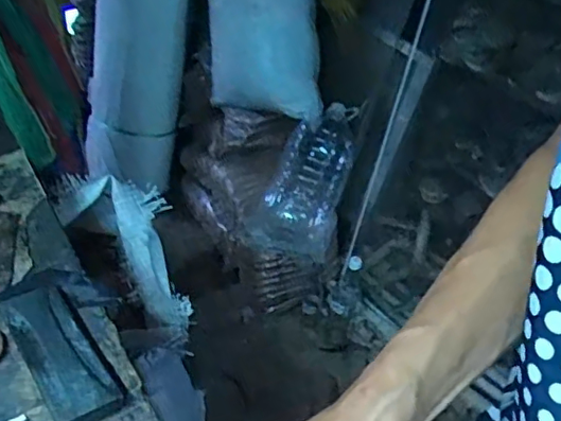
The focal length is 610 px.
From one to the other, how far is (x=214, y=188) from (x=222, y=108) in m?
0.25

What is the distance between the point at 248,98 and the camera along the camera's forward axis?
1.81 metres

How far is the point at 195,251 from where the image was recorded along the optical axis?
188.1 cm

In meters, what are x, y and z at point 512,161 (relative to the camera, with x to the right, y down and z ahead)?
(0.624, -0.131, 1.637)

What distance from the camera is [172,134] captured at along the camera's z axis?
6.645ft

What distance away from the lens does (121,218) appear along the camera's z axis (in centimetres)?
92.0

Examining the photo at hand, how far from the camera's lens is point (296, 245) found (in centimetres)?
165.8

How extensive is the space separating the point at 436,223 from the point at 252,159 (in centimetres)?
57.7

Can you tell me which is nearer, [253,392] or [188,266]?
[253,392]

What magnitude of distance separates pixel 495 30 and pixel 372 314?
2.613 ft

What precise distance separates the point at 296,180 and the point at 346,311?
38.4cm

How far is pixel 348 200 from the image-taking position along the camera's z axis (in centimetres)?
173.6

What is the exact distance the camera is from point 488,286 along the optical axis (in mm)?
355

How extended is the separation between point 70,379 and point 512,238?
35.1 centimetres

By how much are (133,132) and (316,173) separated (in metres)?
0.72

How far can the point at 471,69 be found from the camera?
5.000 feet

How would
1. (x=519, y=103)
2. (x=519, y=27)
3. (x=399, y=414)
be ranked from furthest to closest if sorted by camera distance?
(x=519, y=103), (x=519, y=27), (x=399, y=414)

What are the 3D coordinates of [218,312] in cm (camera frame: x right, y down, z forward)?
(-17.8, 29.4, 175.4)

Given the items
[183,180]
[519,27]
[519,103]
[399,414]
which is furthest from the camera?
[183,180]

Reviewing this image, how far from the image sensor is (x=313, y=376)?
5.227ft

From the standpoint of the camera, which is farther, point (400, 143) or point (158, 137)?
point (158, 137)

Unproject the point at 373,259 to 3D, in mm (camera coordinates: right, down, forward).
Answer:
(268, 140, 1747)

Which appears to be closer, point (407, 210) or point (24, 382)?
point (24, 382)
